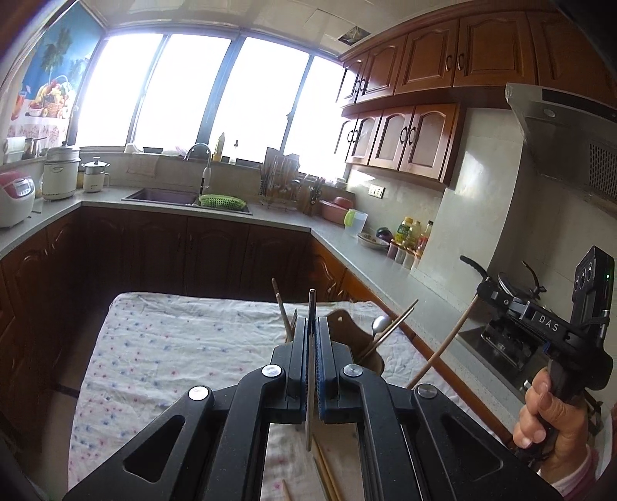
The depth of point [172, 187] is 1.4 m.
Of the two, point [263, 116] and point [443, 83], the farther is point [263, 116].
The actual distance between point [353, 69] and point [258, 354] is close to 1.9 m.
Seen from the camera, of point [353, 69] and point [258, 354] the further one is point [353, 69].
